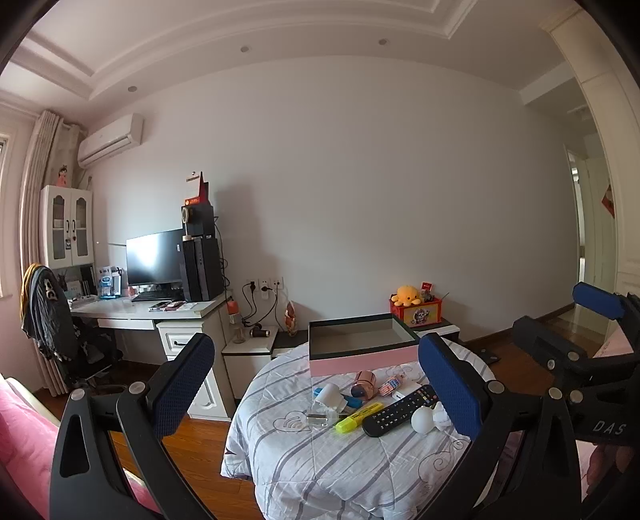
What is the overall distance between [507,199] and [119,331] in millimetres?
3746

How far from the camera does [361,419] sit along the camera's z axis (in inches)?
14.09

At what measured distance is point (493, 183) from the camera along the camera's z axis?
1.646 m

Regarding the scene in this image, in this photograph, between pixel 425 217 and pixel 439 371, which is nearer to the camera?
pixel 439 371

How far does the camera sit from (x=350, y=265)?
1.674 meters

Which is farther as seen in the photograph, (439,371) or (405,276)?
(405,276)

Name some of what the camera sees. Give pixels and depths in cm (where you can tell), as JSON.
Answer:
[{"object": "striped quilt", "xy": [320, 460], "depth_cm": 28.1}, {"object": "yellow highlighter", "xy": [358, 417], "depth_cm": 36.3}, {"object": "black remote", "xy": [400, 410], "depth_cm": 34.8}, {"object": "copper cylinder", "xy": [365, 384], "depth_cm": 42.9}, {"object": "small clear block", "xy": [322, 418]}, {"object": "white desk", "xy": [144, 311], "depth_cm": 116.6}]

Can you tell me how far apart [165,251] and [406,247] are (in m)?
1.701

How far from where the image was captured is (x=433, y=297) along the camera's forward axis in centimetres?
158.5

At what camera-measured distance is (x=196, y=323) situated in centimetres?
112.9

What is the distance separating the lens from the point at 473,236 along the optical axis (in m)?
1.676

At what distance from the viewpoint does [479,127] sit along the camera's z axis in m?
1.606

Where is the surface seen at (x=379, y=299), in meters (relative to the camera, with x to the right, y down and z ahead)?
(0.459, 0.254, 1.695)

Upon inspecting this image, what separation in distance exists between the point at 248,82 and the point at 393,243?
68.05 inches

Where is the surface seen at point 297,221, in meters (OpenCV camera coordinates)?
(-0.116, -0.284, 1.648)

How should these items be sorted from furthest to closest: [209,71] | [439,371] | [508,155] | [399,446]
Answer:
1. [508,155]
2. [209,71]
3. [399,446]
4. [439,371]

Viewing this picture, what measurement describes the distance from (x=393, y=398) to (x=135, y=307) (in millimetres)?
1564

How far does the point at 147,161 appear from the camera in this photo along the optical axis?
1596 mm
